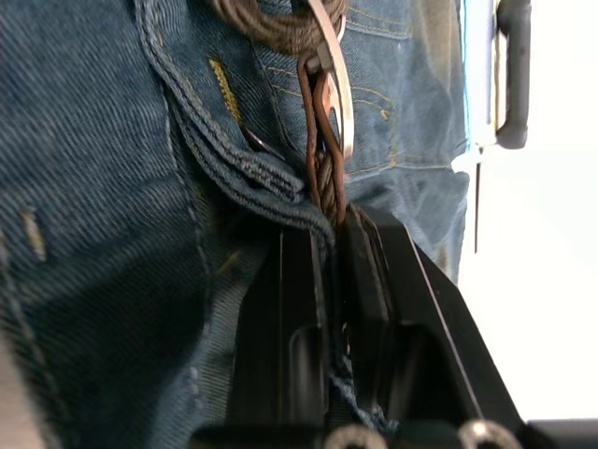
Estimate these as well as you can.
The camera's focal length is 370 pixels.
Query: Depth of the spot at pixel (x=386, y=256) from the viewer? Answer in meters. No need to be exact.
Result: 0.07
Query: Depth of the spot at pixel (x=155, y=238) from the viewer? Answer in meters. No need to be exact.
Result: 0.07
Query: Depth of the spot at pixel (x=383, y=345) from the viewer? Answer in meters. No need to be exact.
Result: 0.06
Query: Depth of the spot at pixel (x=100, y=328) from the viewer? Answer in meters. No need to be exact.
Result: 0.07
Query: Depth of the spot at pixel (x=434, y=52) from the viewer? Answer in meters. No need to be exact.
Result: 0.31
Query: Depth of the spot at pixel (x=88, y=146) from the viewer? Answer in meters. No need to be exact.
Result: 0.07
